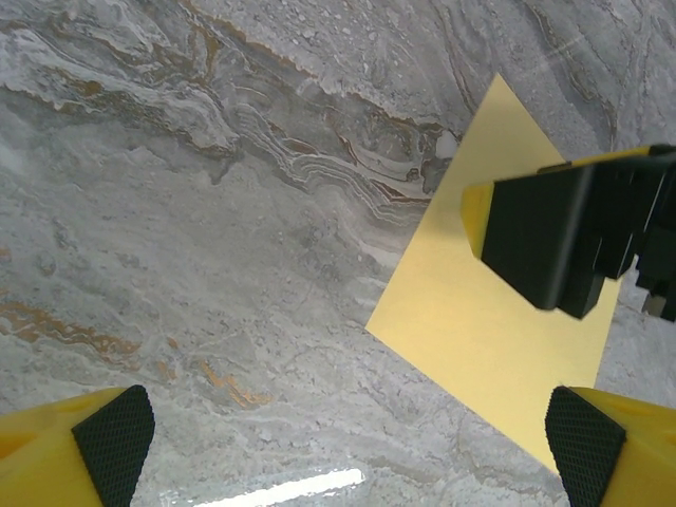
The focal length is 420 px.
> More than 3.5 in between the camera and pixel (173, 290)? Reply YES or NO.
YES
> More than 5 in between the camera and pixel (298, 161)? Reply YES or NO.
YES
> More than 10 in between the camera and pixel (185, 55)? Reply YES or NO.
NO
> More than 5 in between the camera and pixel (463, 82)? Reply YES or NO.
YES
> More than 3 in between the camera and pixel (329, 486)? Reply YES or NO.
YES
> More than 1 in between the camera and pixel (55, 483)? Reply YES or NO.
YES
